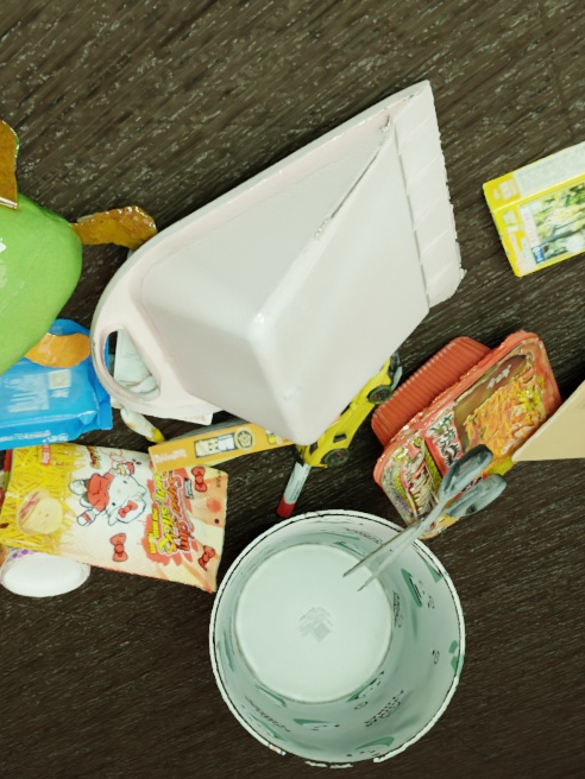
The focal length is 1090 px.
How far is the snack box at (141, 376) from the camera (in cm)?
85.5
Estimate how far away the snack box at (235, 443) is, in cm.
92.5
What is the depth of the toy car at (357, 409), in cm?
94.7
